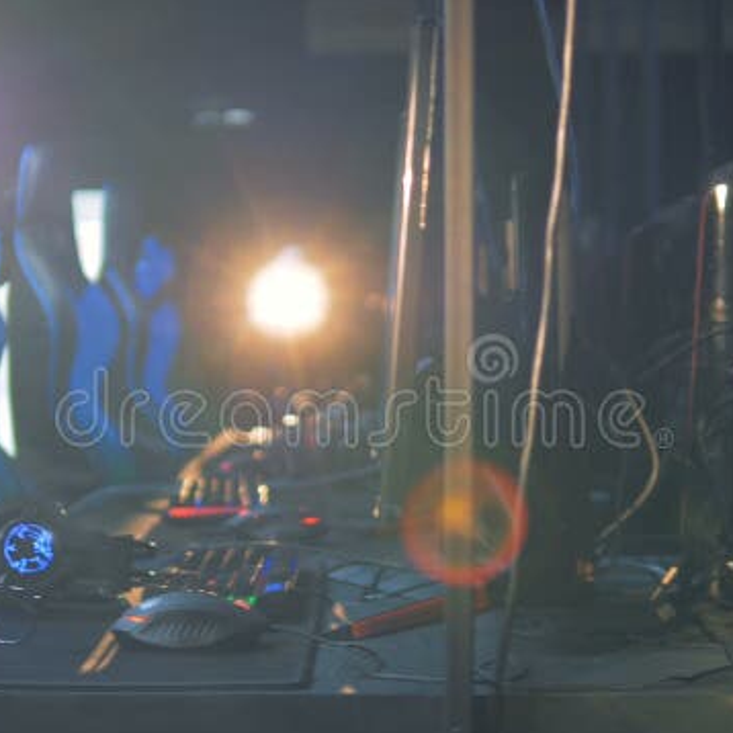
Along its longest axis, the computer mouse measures eleven centimetres.
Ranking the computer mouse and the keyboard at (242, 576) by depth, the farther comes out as the keyboard.
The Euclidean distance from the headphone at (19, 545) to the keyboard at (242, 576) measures nineteen centimetres.
